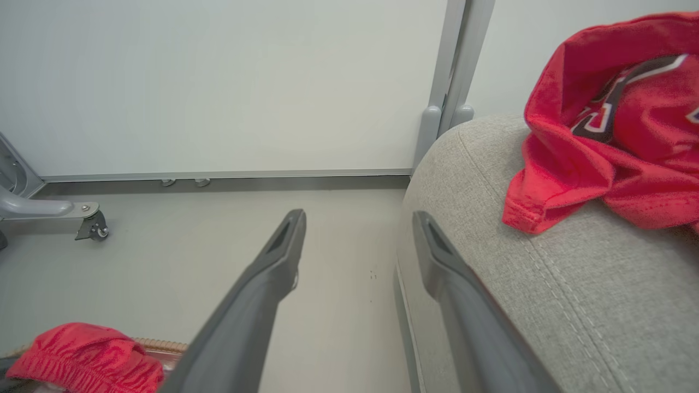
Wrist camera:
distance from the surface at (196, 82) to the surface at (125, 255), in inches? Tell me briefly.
Straight-line distance, the surface at (196, 82) to the surface at (125, 255): 15.6 inches.
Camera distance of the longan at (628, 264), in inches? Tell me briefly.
I'd need a view that shows the longan, and this one doesn't.
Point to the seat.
(545, 284)
